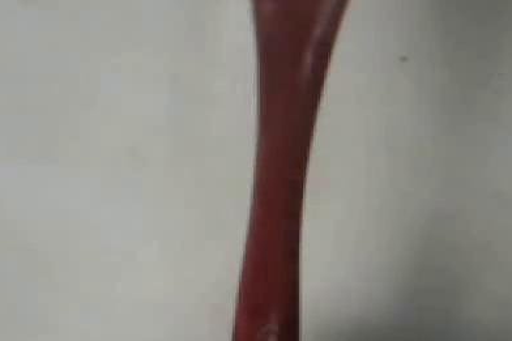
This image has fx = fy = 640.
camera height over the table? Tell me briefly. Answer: It's 12.7 cm up.
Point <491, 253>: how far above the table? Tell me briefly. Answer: Its height is 0.0 cm.
